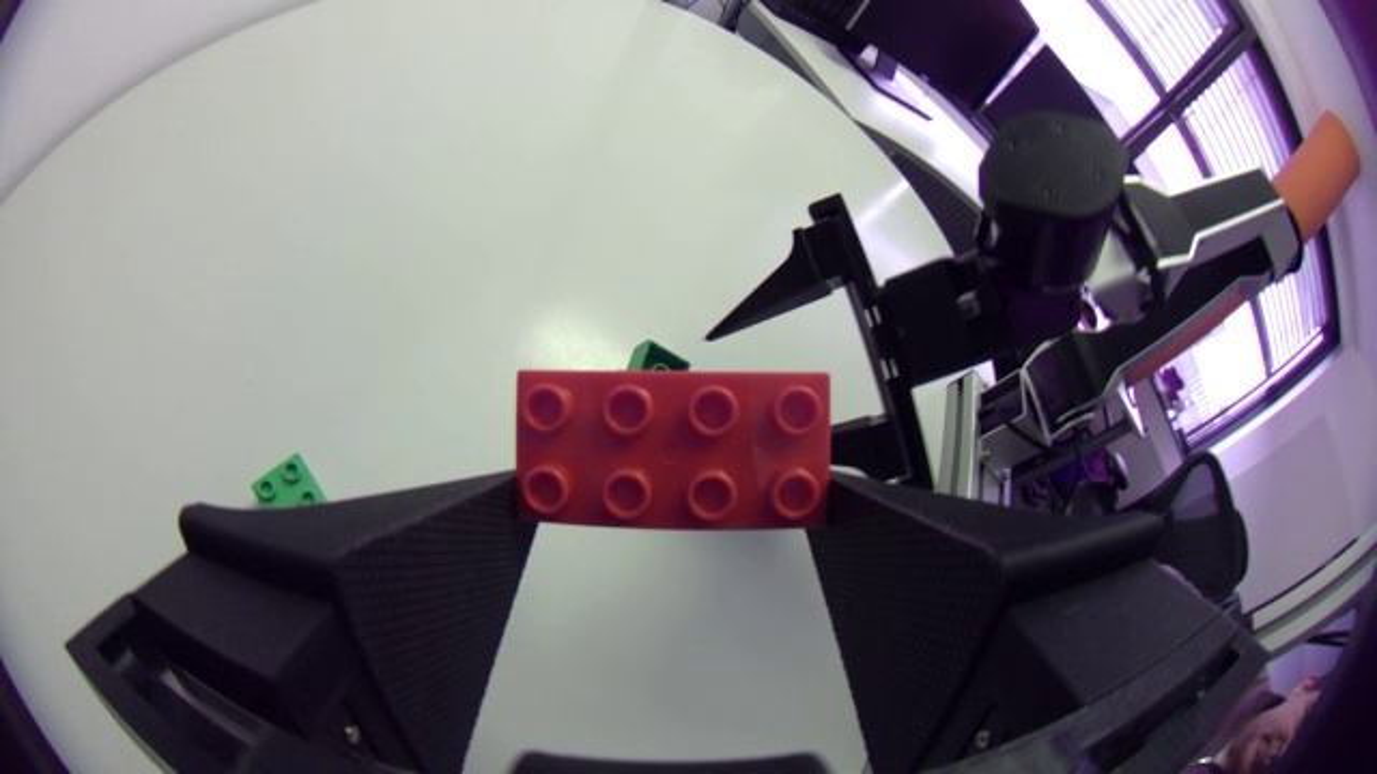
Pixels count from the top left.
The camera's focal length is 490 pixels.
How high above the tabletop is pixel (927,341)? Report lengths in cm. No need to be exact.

15

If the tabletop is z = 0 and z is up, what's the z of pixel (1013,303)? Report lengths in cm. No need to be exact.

19

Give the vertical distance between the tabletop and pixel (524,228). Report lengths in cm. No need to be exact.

0

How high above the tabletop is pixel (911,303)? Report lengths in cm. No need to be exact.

15

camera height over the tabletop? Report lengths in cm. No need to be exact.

25

